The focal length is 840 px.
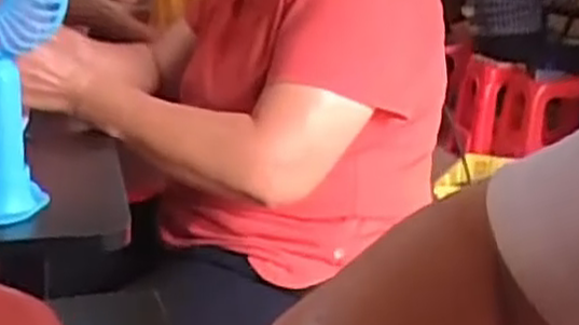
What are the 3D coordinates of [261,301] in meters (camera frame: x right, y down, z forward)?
(-0.032, 0.160, 0.974)

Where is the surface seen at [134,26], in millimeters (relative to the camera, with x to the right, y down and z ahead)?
(-327, -287, 1785)

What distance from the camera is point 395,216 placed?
1.074 metres

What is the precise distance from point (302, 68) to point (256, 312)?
31.6 centimetres

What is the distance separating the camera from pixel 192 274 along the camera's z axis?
0.990 meters

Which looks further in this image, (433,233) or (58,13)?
(58,13)

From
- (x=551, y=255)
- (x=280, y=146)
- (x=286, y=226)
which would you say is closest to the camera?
(x=551, y=255)

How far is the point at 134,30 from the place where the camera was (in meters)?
1.771

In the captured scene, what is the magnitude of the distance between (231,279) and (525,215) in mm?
734

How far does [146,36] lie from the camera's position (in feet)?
5.694

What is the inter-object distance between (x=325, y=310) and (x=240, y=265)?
29.65 inches

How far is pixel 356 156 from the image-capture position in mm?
989

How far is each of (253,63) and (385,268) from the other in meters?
0.745

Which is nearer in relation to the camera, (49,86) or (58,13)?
(58,13)

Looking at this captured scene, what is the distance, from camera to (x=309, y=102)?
915mm

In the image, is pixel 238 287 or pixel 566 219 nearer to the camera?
pixel 566 219

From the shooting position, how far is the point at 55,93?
37.22 inches

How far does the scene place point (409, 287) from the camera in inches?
10.81

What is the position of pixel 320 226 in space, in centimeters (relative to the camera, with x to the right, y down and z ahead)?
(3.7, 7.4, 98.6)

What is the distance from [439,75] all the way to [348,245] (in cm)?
39.1

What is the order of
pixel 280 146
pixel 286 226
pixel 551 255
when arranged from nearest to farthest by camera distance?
pixel 551 255 < pixel 280 146 < pixel 286 226

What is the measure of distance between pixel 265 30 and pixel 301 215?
0.721 feet

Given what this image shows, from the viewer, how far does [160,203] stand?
3.534 feet
